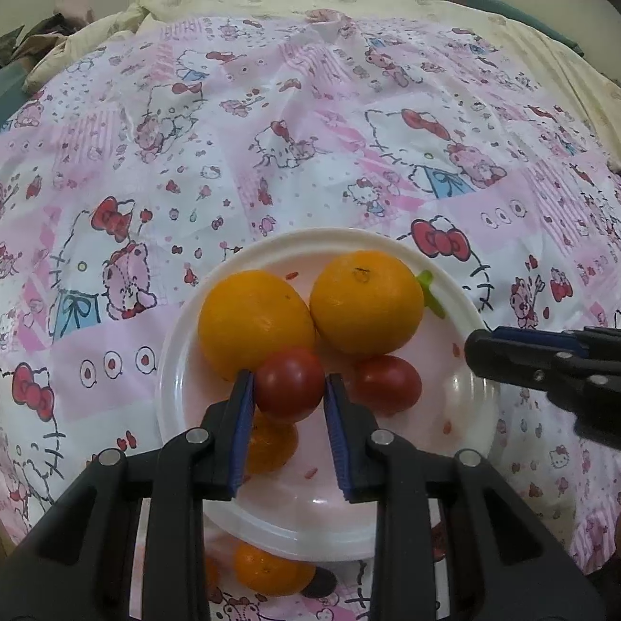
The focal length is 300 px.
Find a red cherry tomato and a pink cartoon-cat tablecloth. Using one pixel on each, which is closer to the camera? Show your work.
Red cherry tomato: pixel (289, 385), depth ≈ 10.6 cm
Pink cartoon-cat tablecloth: pixel (238, 144), depth ≈ 23.0 cm
Compare the depths: 10.6 < 23.0
Closer: red cherry tomato
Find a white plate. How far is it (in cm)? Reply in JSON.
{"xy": [473, 311], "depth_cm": 15.7}
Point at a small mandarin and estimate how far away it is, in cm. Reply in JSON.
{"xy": [271, 444], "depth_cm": 12.9}
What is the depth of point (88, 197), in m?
0.232
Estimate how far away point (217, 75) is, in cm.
28.5
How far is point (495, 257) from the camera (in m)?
0.180
